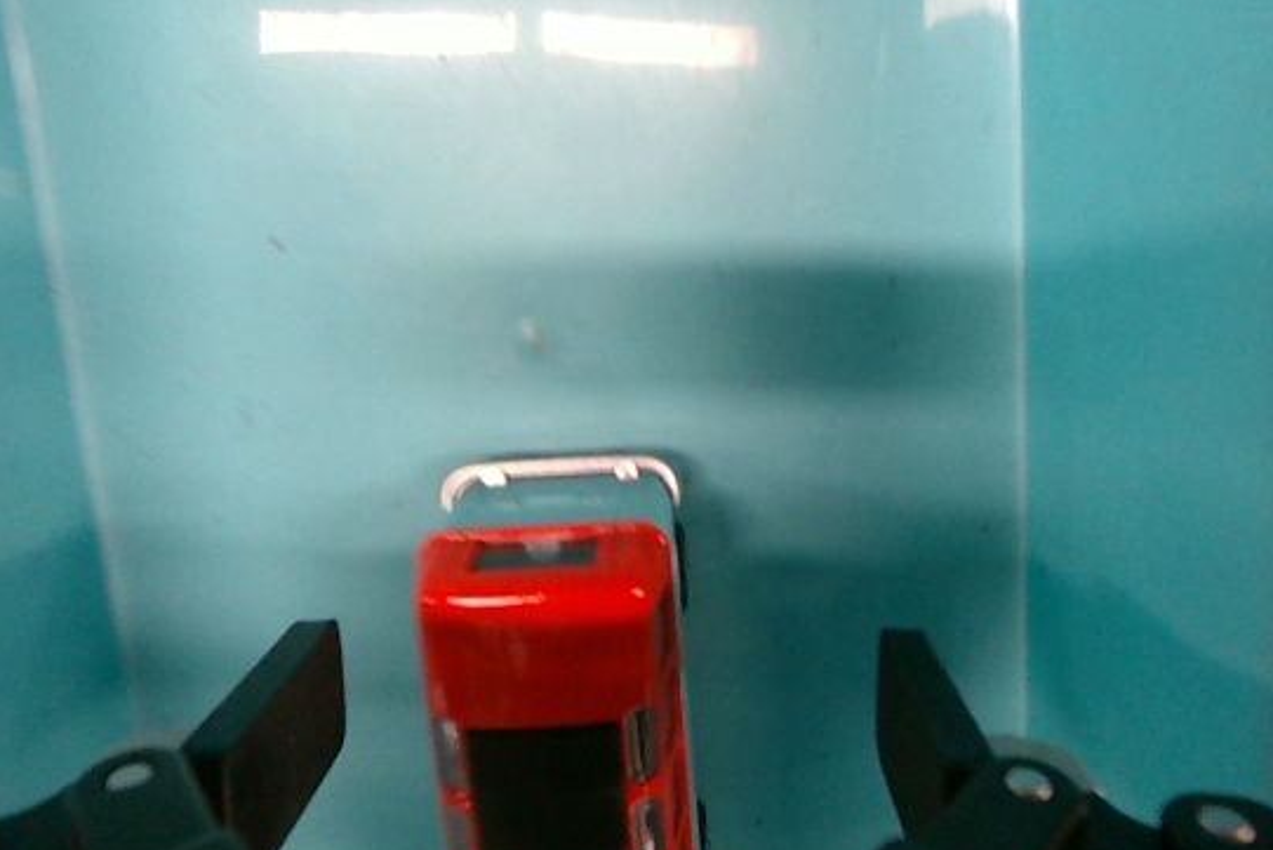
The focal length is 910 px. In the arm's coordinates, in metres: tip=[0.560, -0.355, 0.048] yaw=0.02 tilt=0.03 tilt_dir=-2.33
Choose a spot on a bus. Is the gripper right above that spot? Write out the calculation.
Bus: pixel (549, 693)
Going straight down, the gripper lands at: (618, 650)
Gap right in the image ≈ -0.011 m
Gap up in the image ≈ -0.001 m
Image right, in the arm's axes = (cos(yaw), sin(yaw)) = (cos(0.02), sin(0.02)) = (1.000, 0.020)
Image up, in the arm's axes = (-sin(yaw), cos(yaw)) = (-0.020, 1.000)
Move = gap right * image right + gap up * image up = -0.011 * (1.000, 0.020) + (-0.001) * (-0.020, 1.000) = (-0.011, -0.001) m
Goal = tip + move = (0.560, -0.355) + (-0.011, -0.001) = (0.549, -0.356) m
Length of the move = sqrt((-0.011)^2 + (-0.001)^2) = 0.011 m
Lined up (within 0.02 m)? 0.011 < 0.02, so yes
